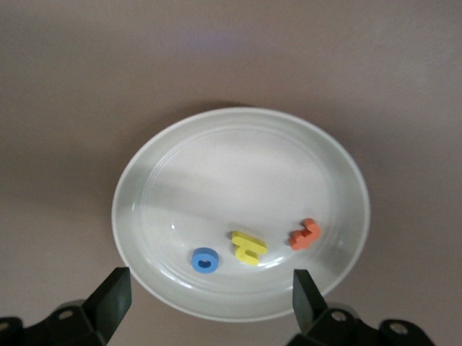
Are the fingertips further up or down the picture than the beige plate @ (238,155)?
down
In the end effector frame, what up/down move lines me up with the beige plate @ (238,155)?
0.068 m up
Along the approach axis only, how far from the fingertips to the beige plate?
0.060 m
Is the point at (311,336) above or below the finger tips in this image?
below
